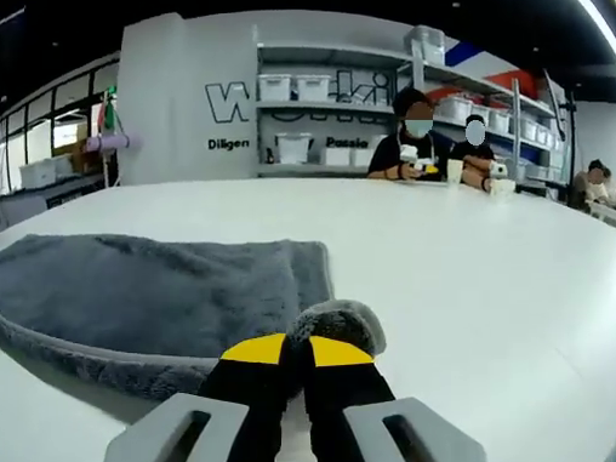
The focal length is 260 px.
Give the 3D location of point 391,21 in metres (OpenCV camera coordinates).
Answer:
(1.112, -2.615, 2.304)

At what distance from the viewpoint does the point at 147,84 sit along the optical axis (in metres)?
2.101

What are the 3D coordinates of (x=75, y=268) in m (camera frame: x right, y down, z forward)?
(-0.349, 0.063, 0.266)

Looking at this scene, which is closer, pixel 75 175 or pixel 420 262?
pixel 420 262

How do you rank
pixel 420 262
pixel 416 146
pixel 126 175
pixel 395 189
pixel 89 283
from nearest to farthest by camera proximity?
pixel 89 283
pixel 420 262
pixel 395 189
pixel 416 146
pixel 126 175

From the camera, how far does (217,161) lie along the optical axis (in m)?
2.658

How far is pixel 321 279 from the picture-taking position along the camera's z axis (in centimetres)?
29.5

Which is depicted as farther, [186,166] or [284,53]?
[186,166]

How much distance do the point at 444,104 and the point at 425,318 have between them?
2864 millimetres

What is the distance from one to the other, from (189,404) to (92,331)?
0.210 meters

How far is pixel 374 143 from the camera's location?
2.356 m

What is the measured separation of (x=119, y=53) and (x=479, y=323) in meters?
4.542

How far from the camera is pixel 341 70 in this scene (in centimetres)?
246.1

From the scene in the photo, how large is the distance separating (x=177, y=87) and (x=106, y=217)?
2.484m

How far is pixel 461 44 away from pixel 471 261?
3.965 metres

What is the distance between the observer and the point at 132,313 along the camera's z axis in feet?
0.691

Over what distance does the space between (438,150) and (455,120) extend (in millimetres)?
1390

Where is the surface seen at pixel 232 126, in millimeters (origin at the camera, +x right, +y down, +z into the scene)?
(-819, -1140, 2553)

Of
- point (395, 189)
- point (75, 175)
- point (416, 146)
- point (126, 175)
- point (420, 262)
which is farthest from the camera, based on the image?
point (126, 175)

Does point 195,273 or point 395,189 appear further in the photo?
point 395,189

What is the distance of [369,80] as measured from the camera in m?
2.536

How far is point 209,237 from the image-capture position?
429 millimetres

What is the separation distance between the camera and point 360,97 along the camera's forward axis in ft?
8.516
